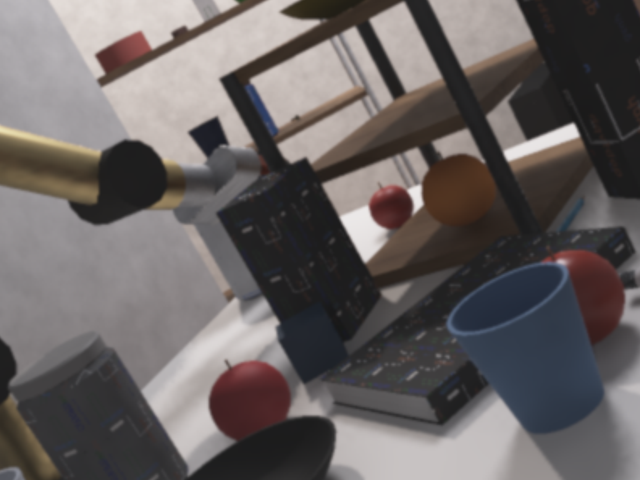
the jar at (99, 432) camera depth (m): 0.770
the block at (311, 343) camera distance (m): 0.883
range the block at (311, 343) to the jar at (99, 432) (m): 0.208
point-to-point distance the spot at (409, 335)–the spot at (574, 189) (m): 0.318
